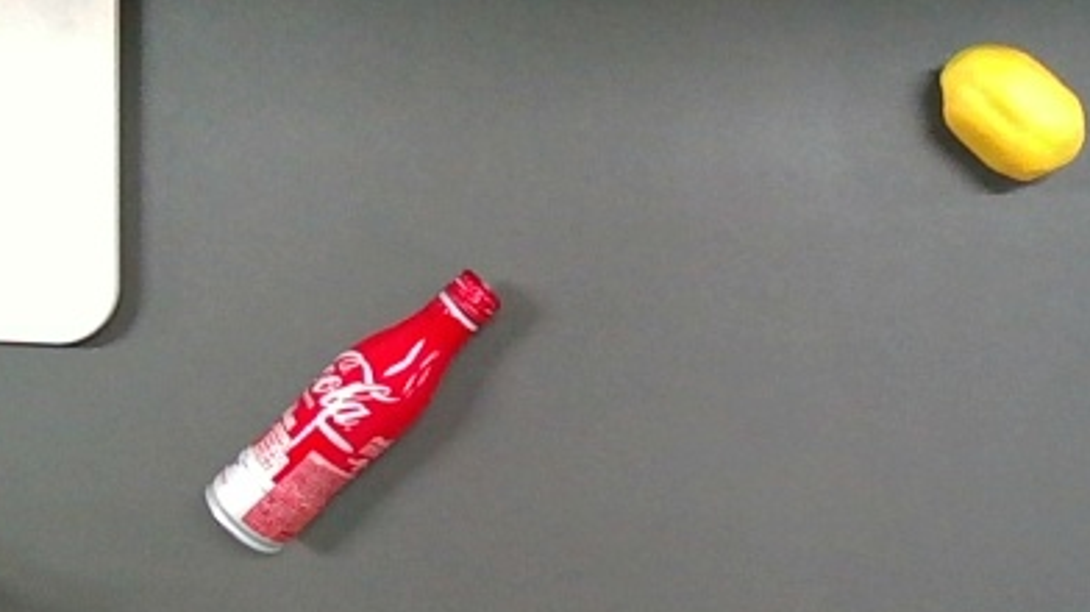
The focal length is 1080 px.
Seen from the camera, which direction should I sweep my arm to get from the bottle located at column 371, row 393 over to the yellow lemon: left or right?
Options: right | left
right

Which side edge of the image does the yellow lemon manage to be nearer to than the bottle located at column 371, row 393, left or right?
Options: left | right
right

